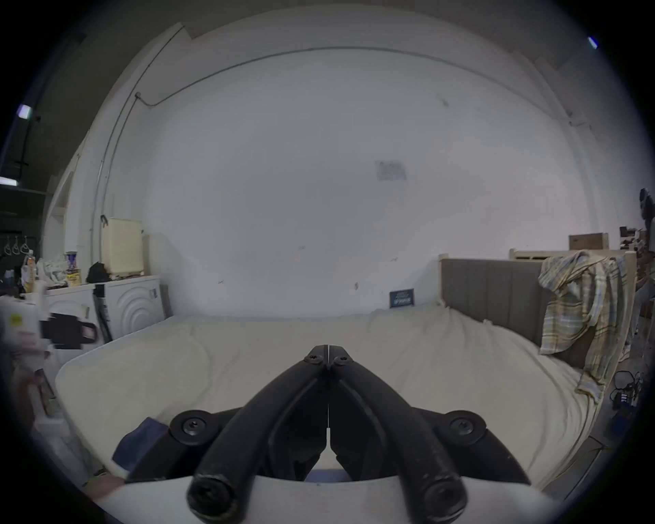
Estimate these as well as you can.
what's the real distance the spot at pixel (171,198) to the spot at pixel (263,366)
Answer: 1.70 metres
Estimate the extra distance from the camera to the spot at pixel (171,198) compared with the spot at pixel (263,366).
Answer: 0.73 metres
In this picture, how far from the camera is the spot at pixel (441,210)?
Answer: 1.23 metres
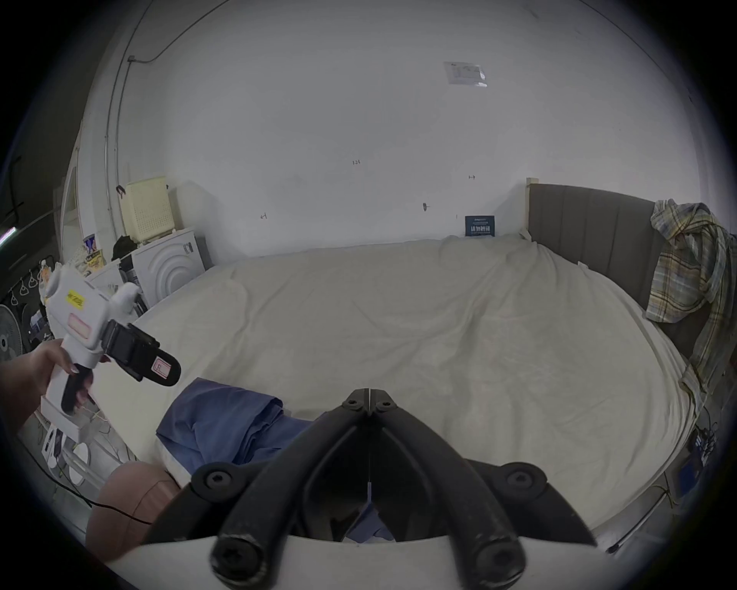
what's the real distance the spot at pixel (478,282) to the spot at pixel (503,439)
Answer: 0.45 metres
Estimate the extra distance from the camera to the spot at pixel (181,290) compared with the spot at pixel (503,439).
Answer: 0.72 metres
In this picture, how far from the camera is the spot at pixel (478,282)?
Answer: 0.57 metres
